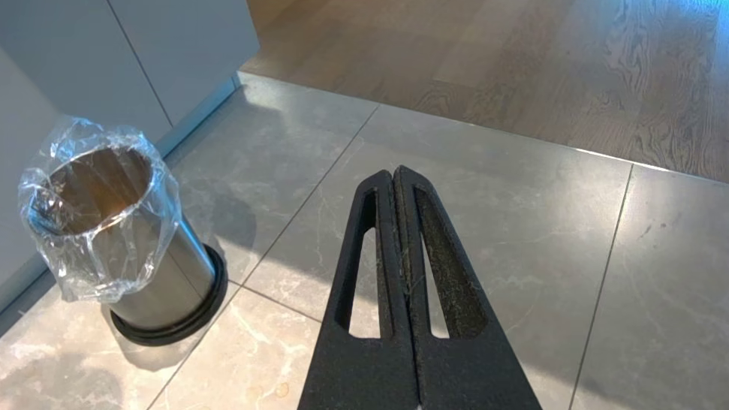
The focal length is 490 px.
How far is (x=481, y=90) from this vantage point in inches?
47.63

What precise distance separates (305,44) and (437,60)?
407 mm

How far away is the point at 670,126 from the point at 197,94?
1.06 m

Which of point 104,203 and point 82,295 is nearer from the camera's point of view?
point 82,295

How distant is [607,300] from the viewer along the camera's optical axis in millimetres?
808

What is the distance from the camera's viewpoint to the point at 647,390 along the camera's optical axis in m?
0.71

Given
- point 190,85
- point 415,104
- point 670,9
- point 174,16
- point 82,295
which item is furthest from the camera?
point 670,9

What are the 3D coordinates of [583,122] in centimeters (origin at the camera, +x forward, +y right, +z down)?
(109.8, 49.6, -18.8)

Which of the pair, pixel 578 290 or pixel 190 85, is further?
pixel 190 85

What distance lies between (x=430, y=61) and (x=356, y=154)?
395 millimetres

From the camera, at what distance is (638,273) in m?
0.83

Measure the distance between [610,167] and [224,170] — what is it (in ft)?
2.76

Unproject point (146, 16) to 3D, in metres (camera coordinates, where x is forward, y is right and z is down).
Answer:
(0.933, -0.433, -0.371)

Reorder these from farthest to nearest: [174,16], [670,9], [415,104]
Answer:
1. [670,9]
2. [415,104]
3. [174,16]

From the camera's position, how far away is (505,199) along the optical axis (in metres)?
0.97

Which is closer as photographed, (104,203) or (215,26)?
(104,203)

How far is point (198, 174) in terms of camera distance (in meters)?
1.11

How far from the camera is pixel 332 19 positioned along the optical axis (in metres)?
1.52

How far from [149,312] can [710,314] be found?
0.92 metres

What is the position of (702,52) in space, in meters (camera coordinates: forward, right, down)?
(1.216, 0.850, -0.383)

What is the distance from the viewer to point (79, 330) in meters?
0.88

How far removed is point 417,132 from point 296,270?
0.44 metres

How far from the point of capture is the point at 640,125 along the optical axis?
1.07 metres
